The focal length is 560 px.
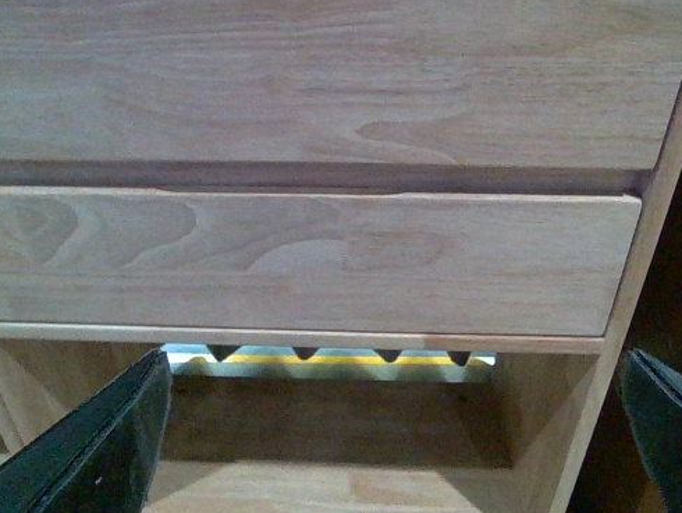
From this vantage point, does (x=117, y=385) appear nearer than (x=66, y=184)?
Yes

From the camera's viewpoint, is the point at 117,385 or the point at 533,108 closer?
the point at 117,385

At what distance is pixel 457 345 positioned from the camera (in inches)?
19.11

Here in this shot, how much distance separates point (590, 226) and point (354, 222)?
18.1 cm

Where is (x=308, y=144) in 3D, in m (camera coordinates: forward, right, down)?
(0.393, -0.023, -0.080)

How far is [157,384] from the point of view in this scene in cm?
9.6

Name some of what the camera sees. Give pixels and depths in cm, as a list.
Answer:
- low open cubby (318,462): 78.1 cm

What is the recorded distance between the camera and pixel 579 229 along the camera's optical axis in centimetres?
42.2

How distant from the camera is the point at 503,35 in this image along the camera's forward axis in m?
0.35

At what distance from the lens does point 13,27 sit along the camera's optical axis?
0.36 m

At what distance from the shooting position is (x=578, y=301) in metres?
0.46

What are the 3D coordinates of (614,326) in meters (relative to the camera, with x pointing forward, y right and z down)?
(0.474, 0.236, 0.061)

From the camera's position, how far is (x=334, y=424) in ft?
2.75

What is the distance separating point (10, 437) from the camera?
587mm

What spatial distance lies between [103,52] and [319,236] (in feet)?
0.65

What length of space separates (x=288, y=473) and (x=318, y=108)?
56.0cm

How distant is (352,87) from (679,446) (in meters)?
0.32

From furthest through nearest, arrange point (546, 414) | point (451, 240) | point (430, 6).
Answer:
point (546, 414) > point (451, 240) > point (430, 6)
